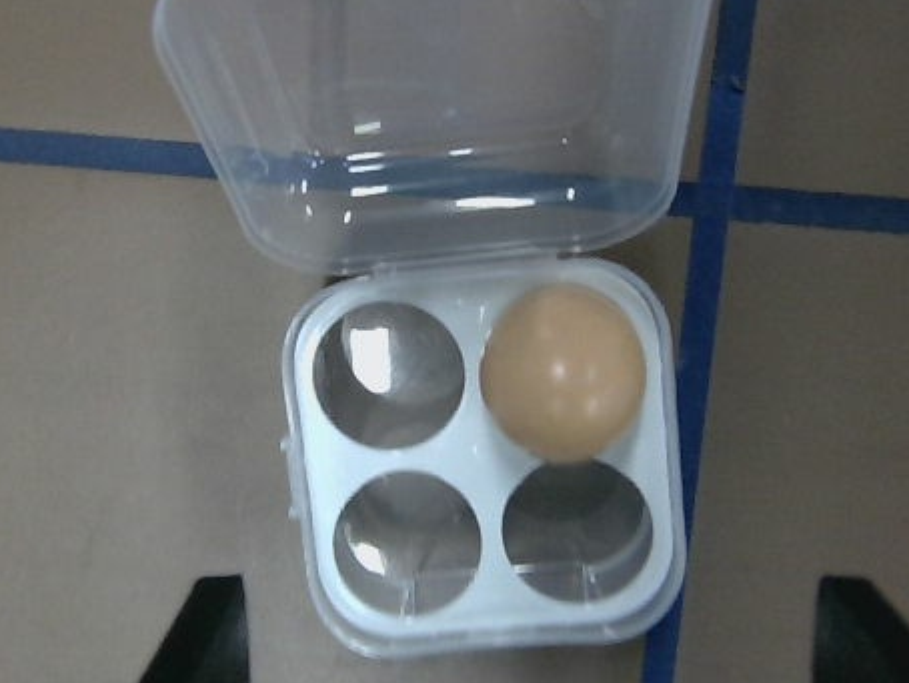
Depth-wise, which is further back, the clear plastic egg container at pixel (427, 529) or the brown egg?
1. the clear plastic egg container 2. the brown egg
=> 1
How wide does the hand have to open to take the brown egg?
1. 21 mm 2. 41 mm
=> 2
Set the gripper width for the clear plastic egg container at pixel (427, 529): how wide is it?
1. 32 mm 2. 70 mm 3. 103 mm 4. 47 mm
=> 3
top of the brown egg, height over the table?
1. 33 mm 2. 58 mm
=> 2
